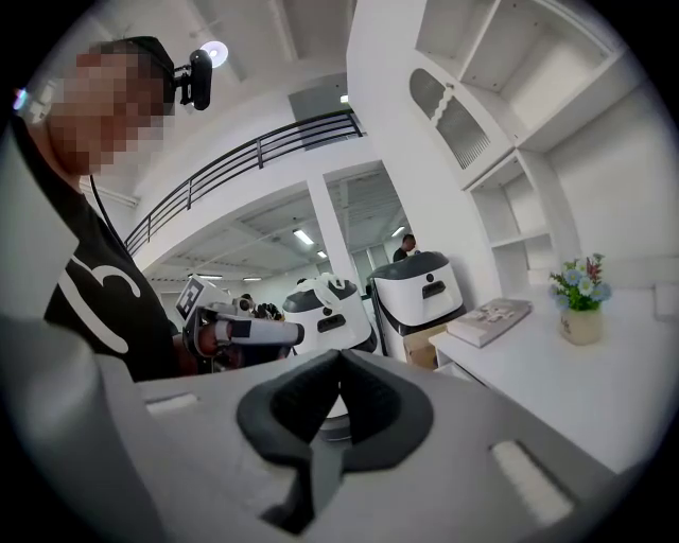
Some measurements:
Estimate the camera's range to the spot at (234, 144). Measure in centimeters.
The spot at (234, 144) sits about 214.3 cm away.
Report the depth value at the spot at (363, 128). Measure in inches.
It's roughly 81.5 in from the lens.
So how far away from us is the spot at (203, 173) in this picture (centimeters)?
Roughly 214.5 cm.
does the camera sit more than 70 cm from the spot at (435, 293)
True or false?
True
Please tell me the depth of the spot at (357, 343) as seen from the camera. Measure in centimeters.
92.7 cm from the camera.
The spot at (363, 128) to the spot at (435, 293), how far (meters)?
Approximately 2.680 m.
